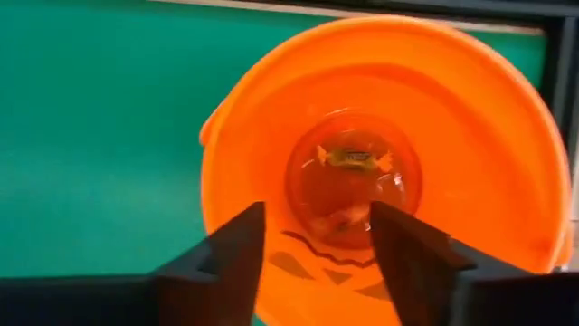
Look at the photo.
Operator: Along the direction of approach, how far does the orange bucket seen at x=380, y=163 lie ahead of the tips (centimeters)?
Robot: Around 12.1 cm forward.
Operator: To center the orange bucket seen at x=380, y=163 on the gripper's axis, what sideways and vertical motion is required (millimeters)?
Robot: It's 57 mm to the right and 26 mm down in the gripper's frame.
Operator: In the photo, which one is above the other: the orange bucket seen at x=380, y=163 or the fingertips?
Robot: In the photo, the orange bucket seen at x=380, y=163 is above the fingertips.
